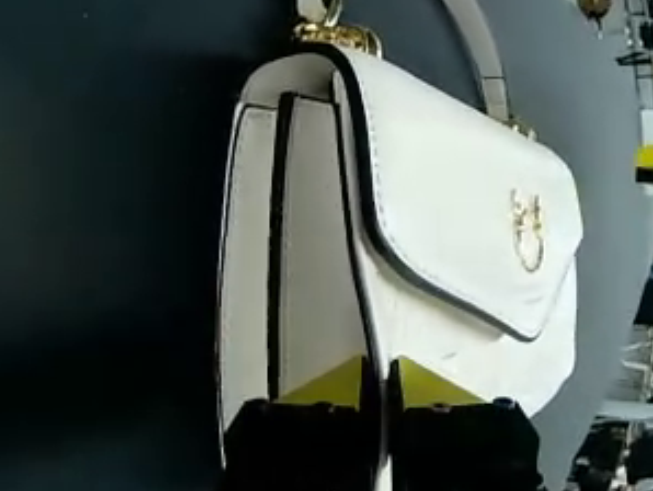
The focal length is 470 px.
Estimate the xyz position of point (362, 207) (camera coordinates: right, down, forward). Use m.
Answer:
(0.008, -0.009, 0.105)

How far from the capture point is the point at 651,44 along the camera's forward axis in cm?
366.4

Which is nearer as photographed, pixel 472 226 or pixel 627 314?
pixel 472 226

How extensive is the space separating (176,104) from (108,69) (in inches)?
0.92

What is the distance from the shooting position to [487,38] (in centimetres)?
24.6

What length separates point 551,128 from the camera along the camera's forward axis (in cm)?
38.8

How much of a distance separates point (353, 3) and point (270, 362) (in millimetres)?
145

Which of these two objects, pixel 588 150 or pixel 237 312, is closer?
pixel 237 312

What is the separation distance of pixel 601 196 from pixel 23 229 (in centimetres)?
70.0

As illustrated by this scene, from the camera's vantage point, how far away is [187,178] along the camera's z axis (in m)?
0.130

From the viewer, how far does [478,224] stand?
143 millimetres

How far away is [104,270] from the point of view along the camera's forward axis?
113mm

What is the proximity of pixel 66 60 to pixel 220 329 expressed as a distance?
84 mm

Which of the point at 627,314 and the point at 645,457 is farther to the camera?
the point at 645,457

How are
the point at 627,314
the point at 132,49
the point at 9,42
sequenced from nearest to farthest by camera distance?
1. the point at 9,42
2. the point at 132,49
3. the point at 627,314

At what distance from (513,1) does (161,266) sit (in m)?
0.341

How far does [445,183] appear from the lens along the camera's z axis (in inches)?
5.07

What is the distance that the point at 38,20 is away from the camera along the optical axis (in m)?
0.090

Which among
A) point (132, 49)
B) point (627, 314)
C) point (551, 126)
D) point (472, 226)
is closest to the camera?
point (132, 49)

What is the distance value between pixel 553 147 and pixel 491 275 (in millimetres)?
304

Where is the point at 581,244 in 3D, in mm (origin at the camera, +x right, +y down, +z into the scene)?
(303, 4, 496)

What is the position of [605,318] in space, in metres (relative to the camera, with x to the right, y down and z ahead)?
(0.467, 0.136, 0.679)

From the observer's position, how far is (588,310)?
549 mm
